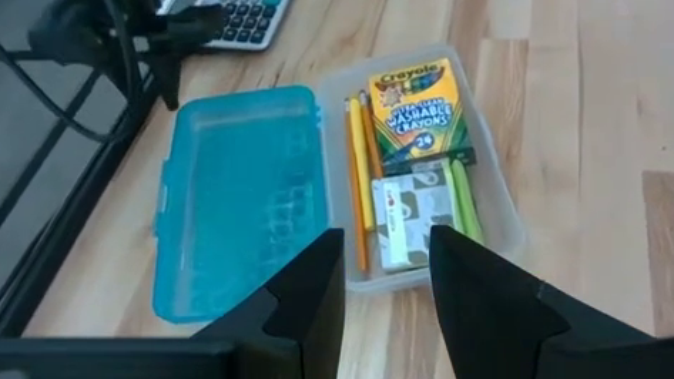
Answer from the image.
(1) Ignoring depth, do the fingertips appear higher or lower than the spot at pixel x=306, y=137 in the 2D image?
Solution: Lower.
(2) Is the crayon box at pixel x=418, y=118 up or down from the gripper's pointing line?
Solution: Down.
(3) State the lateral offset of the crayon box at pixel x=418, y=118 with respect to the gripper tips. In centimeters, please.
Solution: Right 5.1 cm.
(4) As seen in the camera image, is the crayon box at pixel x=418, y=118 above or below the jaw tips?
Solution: Above.
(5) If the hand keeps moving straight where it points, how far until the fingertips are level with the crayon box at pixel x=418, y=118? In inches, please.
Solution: 10.8 in.
